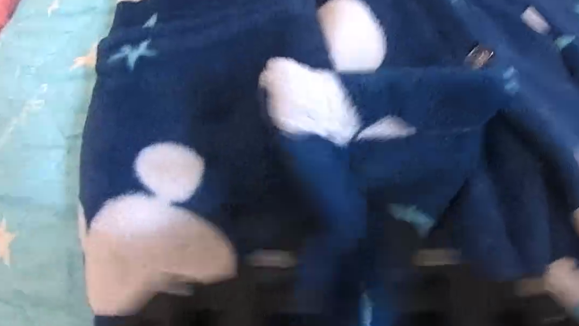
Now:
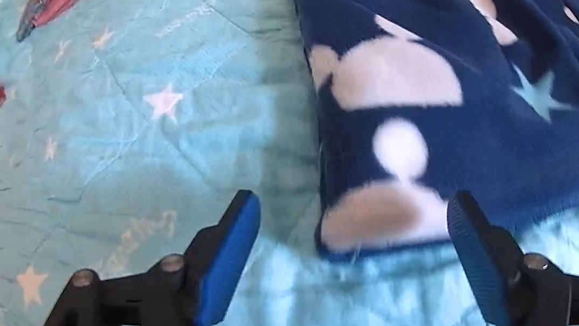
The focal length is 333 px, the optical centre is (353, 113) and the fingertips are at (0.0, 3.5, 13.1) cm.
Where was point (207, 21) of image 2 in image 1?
[35, 121]
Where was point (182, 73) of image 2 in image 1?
[8, 204]
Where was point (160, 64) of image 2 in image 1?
out of view
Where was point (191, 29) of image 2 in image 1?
[20, 135]
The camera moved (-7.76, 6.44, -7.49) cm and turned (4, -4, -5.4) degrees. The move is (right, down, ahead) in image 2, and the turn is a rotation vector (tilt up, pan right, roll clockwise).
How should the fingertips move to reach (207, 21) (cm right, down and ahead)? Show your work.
In image 1: (35, 121)
Lens distortion: too large to triangulate
Depth ≈ 21.9 cm
Right of the camera ≈ -10.6 cm
Down from the camera ≈ -6.7 cm
Offset = (right, down, depth) - fingertips = (-10.6, -6.7, 21.9) - (0.0, 3.5, 13.1) = (-10.6, -10.2, 8.8) cm
Between the fingers? no
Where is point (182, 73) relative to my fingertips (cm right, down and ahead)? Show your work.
In image 1: (8, 204)
Lens distortion: too large to triangulate
Depth ≈ 18.6 cm
Right of the camera ≈ -10.6 cm
Down from the camera ≈ -2.5 cm
Offset = (right, down, depth) - fingertips = (-10.6, -2.5, 18.6) - (0.0, 3.5, 13.1) = (-10.6, -6.0, 5.5) cm
Between the fingers? no
